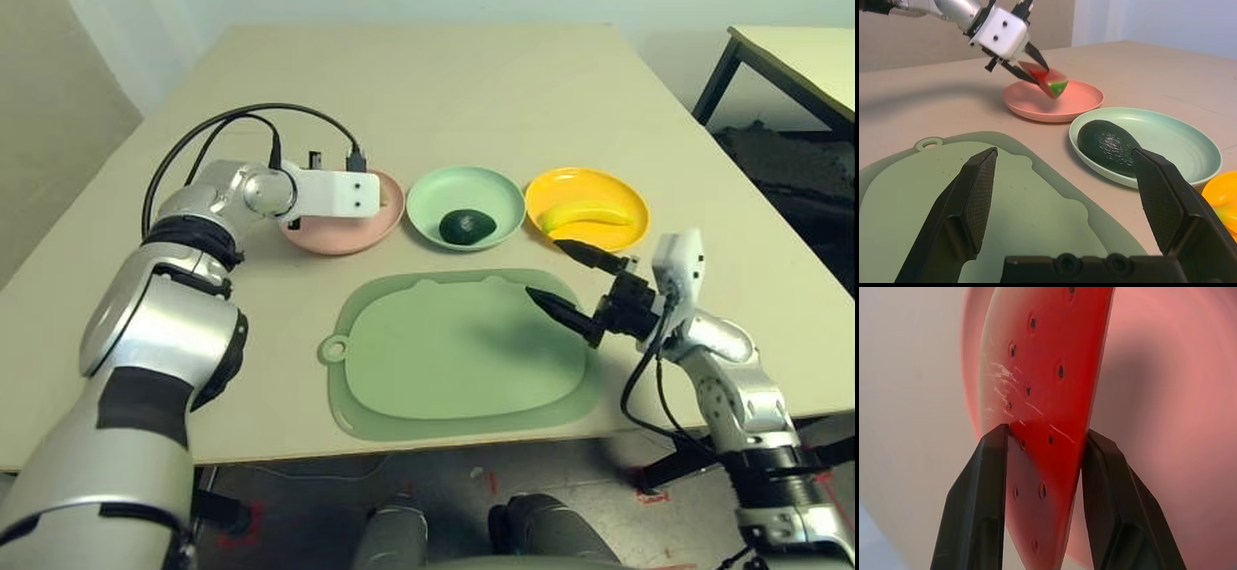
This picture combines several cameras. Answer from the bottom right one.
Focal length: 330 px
> If I'm looking through this camera, how far away is the point at (x=1148, y=561)? No need to be exact. Don't use digits.
Three inches
> If I'm looking through this camera, how far away is the watermelon wedge at (x=1042, y=369)? No need to be exact. Don't use digits.
Four inches
> If I'm looking through this camera, how far away is the point at (x=1111, y=363)? No need to be exact. Don't use digits.
Seven inches
